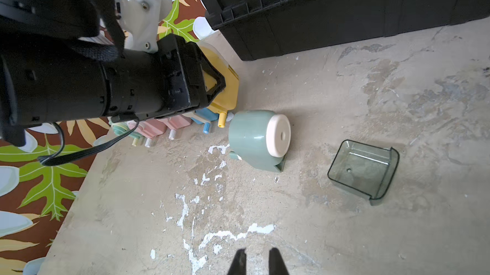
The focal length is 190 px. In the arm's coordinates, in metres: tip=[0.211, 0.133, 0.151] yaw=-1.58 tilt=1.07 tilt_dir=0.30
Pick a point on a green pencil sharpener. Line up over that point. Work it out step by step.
Green pencil sharpener: at (255, 140)
Going straight down, the gripper lands at: (319, 264)
Offset right in the picture: about -0.037 m
Offset up in the picture: about 0.117 m
Picture right, in the arm's axes = (cos(yaw), sin(yaw)) = (cos(-1.58), sin(-1.58)) = (-0.009, -1.000)
Picture up, in the arm's axes = (-sin(yaw), cos(yaw)) = (1.000, -0.009)
Move = offset right * picture right + offset up * picture up = -0.037 * (-0.009, -1.000) + 0.117 * (1.000, -0.009) = (0.117, 0.036) m
Target = tip + move = (0.211, 0.133) + (0.117, 0.036) = (0.328, 0.169) m
Length of the move = sqrt(0.117^2 + 0.036^2) = 0.122 m
Lined up already (within 0.02 m)? 0.122 >= 0.02, so no
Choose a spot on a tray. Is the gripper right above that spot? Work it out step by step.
Tray: at (363, 169)
Going straight down, the gripper lands at: (319, 264)
Offset right in the picture: about 0.066 m
Offset up in the picture: about 0.093 m
Picture right, in the arm's axes = (cos(yaw), sin(yaw)) = (cos(-1.58), sin(-1.58)) = (-0.009, -1.000)
Picture up, in the arm's axes = (-sin(yaw), cos(yaw)) = (1.000, -0.009)
Move = offset right * picture right + offset up * picture up = 0.066 * (-0.009, -1.000) + 0.093 * (1.000, -0.009) = (0.092, -0.067) m
Target = tip + move = (0.211, 0.133) + (0.092, -0.067) = (0.303, 0.066) m
Length of the move = sqrt(0.092^2 + (-0.067)^2) = 0.114 m
Lined up (within 0.02 m)? 0.114 >= 0.02, so no
